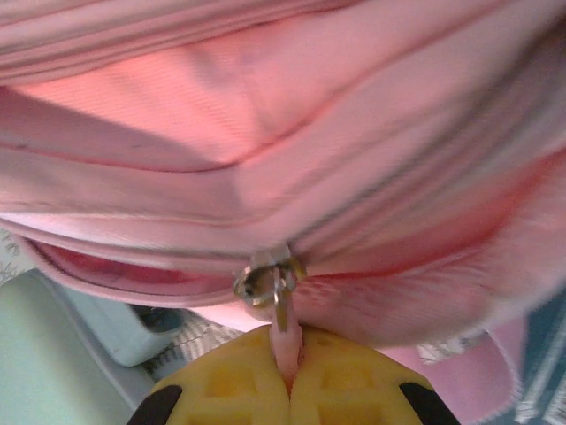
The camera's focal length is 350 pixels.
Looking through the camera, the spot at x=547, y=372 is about 13 centimeters away.
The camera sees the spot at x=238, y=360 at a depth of 7 centimeters.
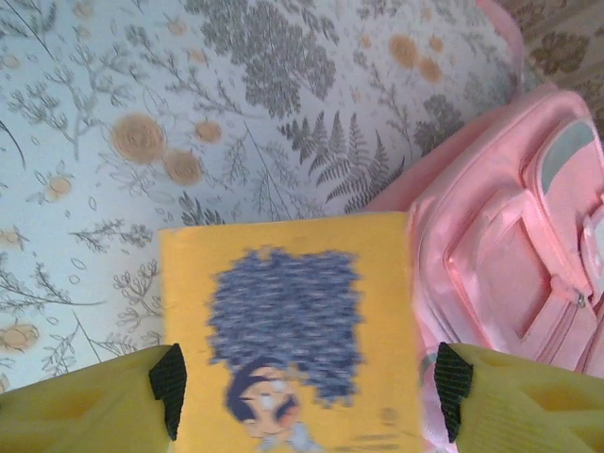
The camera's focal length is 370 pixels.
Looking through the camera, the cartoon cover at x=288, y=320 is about 21 centimeters away.
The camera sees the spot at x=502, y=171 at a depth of 31 centimeters.
